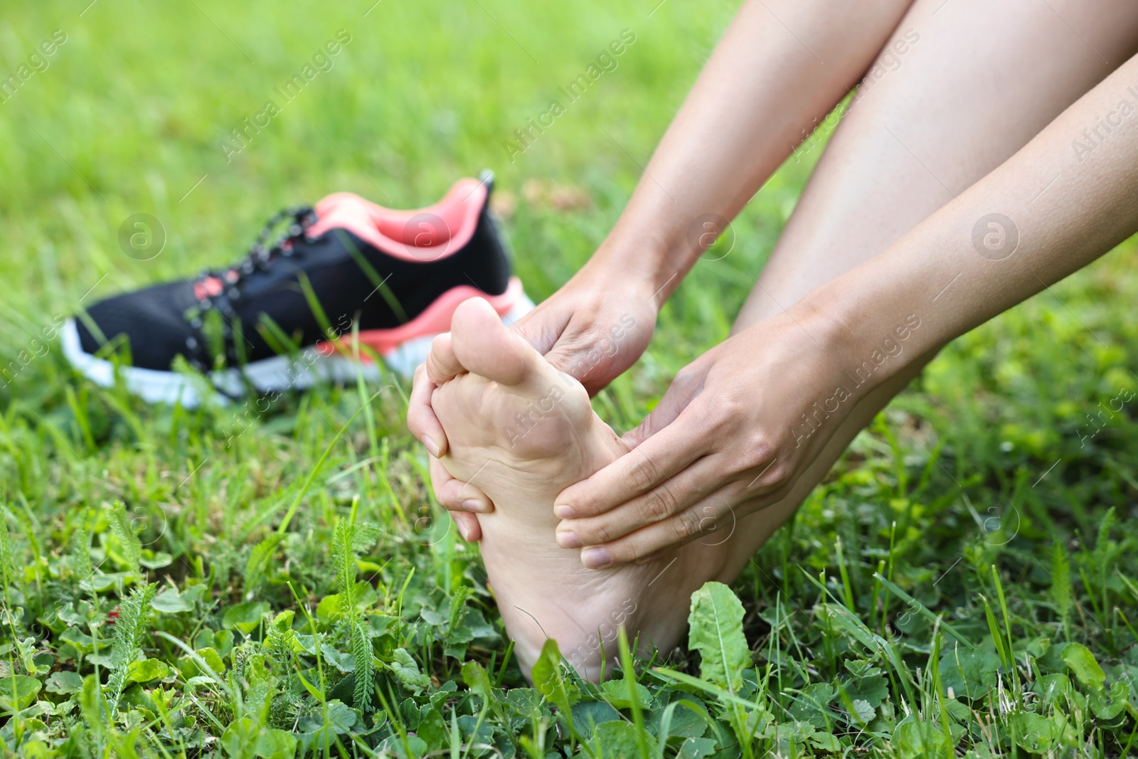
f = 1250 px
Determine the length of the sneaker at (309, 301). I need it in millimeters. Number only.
252
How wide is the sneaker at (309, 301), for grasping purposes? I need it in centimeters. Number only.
9.9
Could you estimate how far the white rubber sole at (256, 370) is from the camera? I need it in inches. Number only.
27.8
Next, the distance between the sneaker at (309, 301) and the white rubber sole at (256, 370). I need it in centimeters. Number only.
5.0
